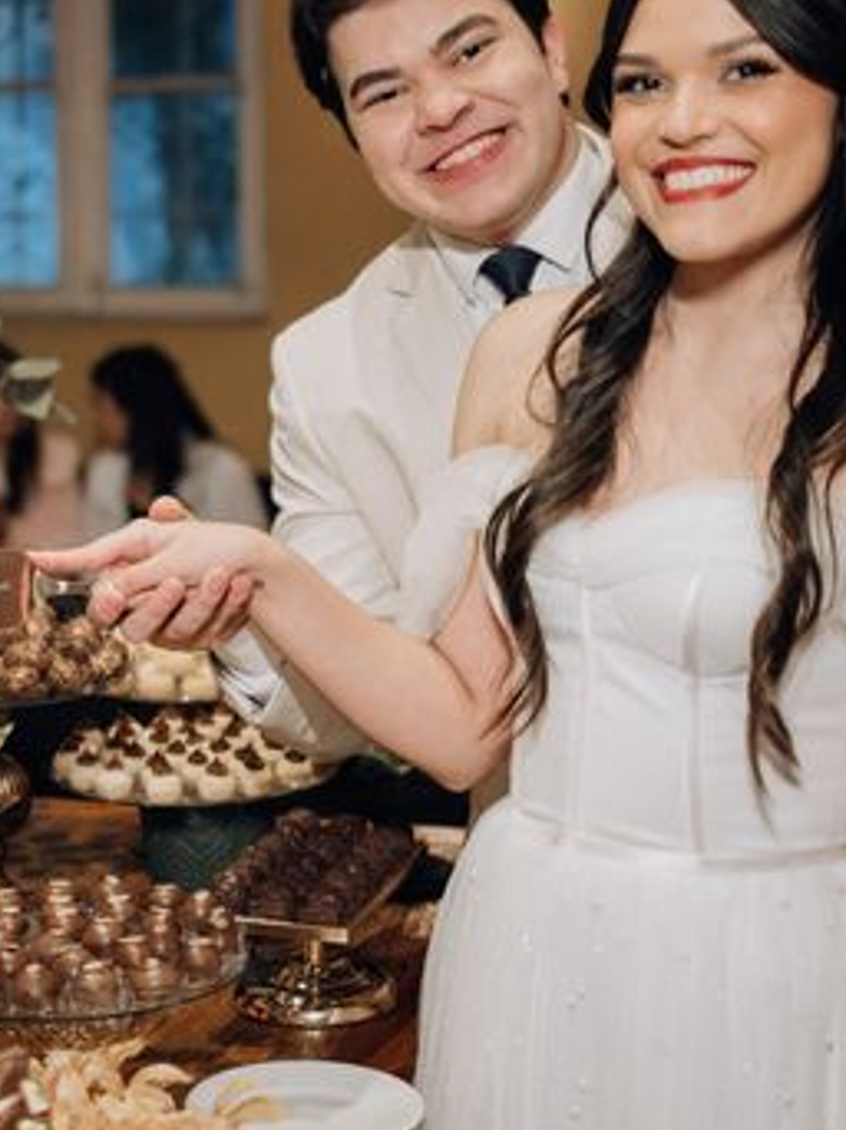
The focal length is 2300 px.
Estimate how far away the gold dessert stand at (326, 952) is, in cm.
255.9
